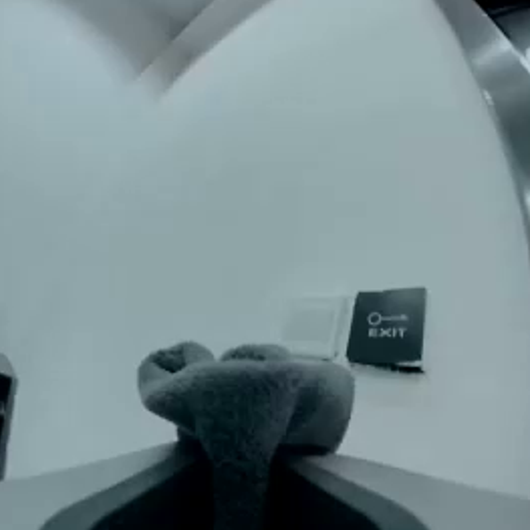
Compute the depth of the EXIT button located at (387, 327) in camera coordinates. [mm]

About 299 mm

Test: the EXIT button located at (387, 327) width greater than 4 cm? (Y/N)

Y

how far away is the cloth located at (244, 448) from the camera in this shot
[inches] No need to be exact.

About 3 in

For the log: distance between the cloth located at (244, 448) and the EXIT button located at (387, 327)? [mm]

About 263 mm

